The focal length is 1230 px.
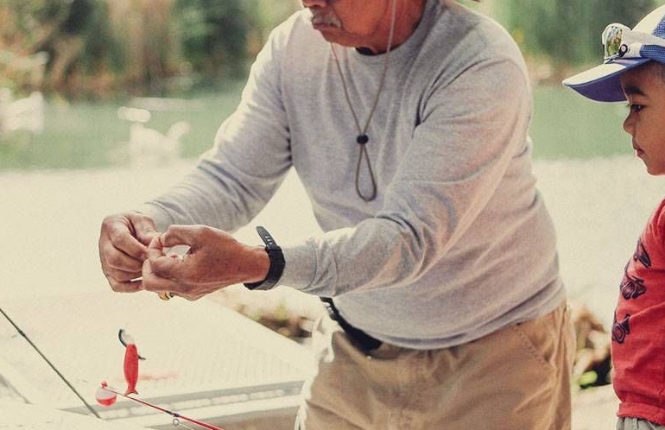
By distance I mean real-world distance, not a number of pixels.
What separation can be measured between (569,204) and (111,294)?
14.1 feet

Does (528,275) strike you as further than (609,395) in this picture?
No

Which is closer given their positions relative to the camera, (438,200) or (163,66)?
(438,200)

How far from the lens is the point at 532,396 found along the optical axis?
7.80 feet

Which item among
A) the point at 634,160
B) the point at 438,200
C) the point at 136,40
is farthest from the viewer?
the point at 136,40

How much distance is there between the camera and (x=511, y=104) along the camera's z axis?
2.17 metres

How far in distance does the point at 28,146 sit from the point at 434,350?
812 cm

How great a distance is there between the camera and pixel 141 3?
1294 centimetres

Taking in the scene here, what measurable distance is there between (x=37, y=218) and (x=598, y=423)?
4.93 m

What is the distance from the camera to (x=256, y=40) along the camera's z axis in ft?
48.0

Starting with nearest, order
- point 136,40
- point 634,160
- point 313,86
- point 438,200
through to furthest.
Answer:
point 438,200 → point 313,86 → point 634,160 → point 136,40

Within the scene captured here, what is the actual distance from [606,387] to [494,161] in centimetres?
280

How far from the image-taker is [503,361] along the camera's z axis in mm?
2361

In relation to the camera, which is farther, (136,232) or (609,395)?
(609,395)

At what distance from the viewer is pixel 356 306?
7.95 feet

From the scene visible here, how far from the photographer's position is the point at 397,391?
2409 mm

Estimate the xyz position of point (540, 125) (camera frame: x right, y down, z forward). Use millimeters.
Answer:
(1703, -733, 10066)

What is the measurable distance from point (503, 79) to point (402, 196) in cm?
29

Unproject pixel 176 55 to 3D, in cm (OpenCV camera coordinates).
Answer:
(-168, -172, 1321)

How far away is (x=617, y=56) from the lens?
1.94 metres

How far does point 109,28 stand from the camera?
1290cm

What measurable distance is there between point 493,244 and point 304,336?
307 centimetres

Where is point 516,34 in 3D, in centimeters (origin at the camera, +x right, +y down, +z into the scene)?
(160, -157, 1068)
